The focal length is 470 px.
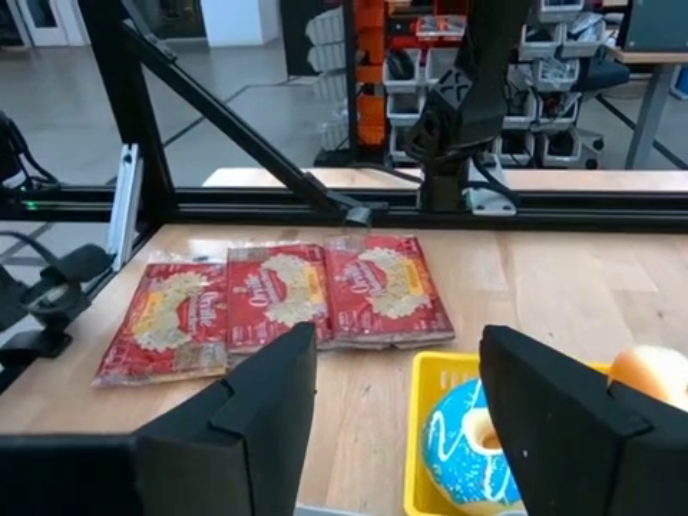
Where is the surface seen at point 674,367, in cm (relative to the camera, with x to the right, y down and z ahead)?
(15.4, 5.1, 21.0)

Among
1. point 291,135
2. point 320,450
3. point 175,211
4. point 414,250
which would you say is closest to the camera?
point 320,450

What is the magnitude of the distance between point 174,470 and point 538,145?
221.4 cm

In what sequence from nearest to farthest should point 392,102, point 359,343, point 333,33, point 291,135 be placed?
point 359,343
point 392,102
point 333,33
point 291,135

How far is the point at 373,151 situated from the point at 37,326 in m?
2.193

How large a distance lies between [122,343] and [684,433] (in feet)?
1.331

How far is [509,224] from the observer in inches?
20.70

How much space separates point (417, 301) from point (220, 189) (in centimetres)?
33.9

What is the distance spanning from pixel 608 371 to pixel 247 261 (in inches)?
13.26

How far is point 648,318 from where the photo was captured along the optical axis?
0.394 m

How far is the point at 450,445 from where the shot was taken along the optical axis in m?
0.248

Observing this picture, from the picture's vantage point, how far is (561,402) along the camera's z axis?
0.231ft

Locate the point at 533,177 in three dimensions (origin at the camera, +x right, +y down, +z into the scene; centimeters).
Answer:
(26.0, -11.1, 62.7)

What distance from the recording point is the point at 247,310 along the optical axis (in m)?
0.411

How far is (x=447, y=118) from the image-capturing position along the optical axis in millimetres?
466

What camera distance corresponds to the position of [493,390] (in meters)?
0.095

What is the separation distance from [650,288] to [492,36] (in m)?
0.277

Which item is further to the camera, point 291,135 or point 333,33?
point 291,135

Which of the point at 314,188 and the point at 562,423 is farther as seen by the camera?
the point at 314,188

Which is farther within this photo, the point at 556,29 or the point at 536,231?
the point at 556,29

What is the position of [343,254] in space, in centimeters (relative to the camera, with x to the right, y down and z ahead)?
(0.0, -0.4, 47.5)

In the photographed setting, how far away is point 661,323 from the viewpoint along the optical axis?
0.388 m

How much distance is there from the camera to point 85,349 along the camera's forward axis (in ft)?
1.334
